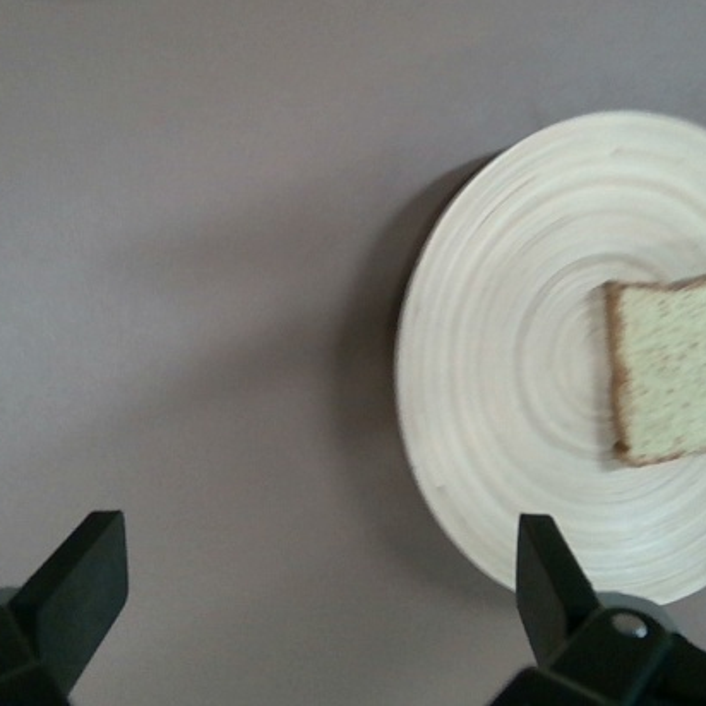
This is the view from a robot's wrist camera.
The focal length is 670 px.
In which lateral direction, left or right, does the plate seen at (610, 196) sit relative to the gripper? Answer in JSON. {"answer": "right"}
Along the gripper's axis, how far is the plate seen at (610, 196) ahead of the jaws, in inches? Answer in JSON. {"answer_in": 10.2}
